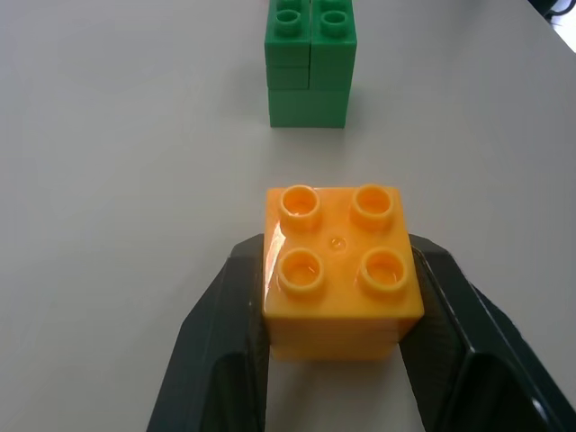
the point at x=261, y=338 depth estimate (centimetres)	7
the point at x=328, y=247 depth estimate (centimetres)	8
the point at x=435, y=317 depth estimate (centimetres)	7
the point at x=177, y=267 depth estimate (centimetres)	10
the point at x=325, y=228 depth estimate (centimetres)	8
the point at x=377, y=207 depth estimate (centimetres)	8
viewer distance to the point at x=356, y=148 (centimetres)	13
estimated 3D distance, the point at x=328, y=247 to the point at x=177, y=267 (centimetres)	5
